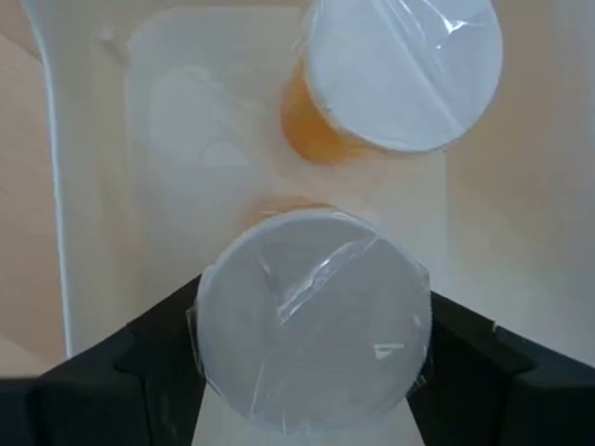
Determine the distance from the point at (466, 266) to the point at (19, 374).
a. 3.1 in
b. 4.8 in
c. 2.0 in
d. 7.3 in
d
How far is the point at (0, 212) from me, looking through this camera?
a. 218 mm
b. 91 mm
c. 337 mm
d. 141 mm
d
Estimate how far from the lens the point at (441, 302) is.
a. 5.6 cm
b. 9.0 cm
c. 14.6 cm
b
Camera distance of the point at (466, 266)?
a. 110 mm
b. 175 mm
b
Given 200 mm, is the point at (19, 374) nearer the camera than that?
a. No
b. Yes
b
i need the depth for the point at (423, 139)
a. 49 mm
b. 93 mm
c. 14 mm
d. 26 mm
b
